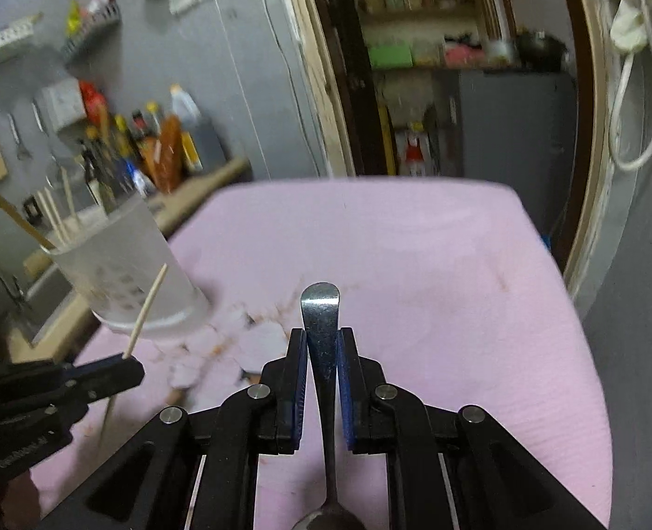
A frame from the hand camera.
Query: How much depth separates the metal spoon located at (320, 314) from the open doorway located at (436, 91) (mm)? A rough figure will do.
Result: 931
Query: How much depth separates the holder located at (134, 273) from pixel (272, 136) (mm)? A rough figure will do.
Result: 441
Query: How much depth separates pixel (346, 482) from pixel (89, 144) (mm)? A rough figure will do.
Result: 443
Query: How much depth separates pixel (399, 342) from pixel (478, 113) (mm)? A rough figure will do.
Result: 551
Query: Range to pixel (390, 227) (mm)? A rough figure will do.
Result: 290
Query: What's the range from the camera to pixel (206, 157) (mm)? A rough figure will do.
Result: 611
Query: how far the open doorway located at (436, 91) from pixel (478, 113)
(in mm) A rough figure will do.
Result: 425
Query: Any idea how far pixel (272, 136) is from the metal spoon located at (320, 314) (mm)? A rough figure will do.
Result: 626
